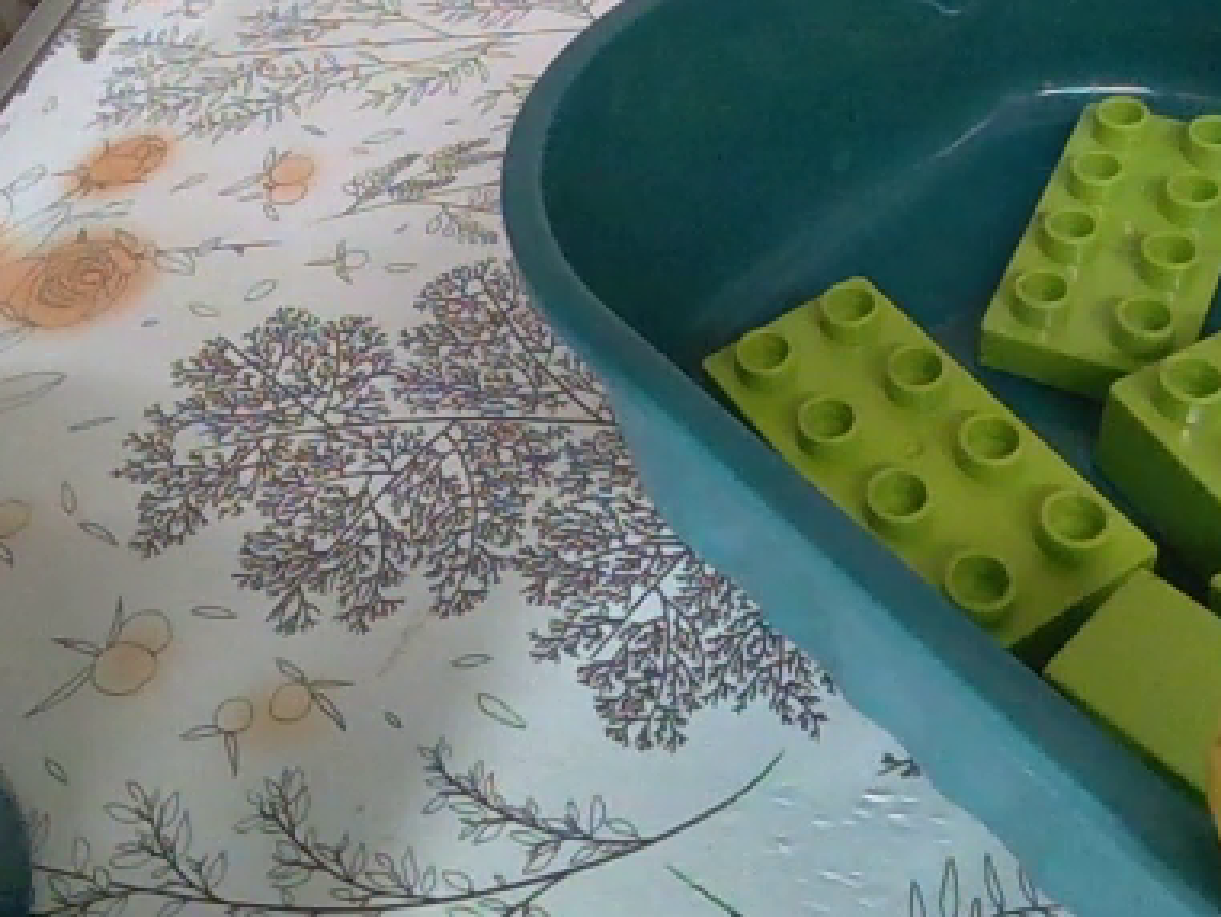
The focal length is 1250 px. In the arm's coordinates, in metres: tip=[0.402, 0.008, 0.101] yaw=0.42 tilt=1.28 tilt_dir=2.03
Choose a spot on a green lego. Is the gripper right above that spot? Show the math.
Green lego: at (1116, 261)
Where the gripper would land: below the image
Error right in the image: about 0.080 m
Error up in the image: about 0.106 m
Image right, in the arm's axes = (cos(yaw), sin(yaw)) = (cos(0.42), sin(0.42)) = (0.913, 0.408)
Image up, in the arm's axes = (-sin(yaw), cos(yaw)) = (-0.408, 0.913)
Move = error right * image right + error up * image up = 0.080 * (0.913, 0.408) + 0.106 * (-0.408, 0.913) = (0.030, 0.129) m
Goal = tip + move = (0.402, 0.008) + (0.030, 0.129) = (0.432, 0.137) m
Distance to move = sqrt(0.030^2 + 0.129^2) = 0.132 m
Lined up (within 0.02 m)? 0.132 >= 0.02, so no
